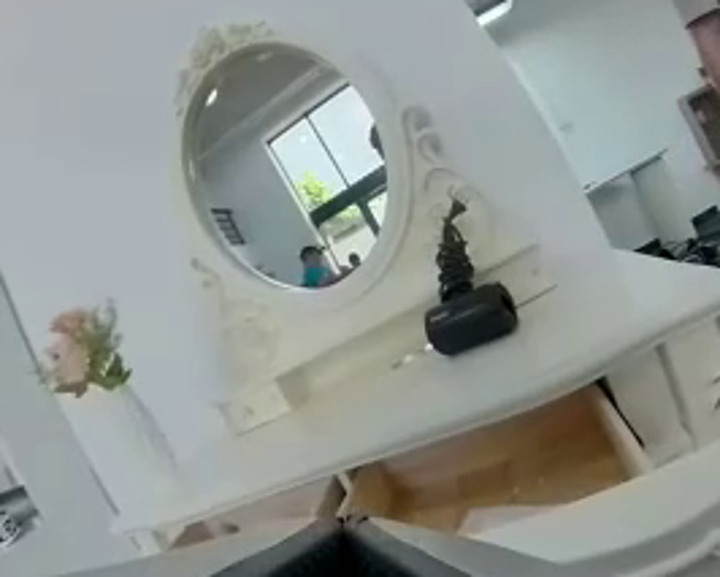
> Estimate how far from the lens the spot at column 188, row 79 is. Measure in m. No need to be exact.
Estimated at 0.85 m.
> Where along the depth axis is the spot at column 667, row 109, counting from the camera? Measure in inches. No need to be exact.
Somewhere near 111 in.
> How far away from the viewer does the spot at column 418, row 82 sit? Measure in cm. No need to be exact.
Estimated at 75 cm.
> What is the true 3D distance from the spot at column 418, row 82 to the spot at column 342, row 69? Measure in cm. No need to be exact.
That's roughly 15 cm.
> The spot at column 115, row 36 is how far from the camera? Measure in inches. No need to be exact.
About 37 in from the camera.
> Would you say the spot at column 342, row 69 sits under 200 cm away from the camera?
Yes.
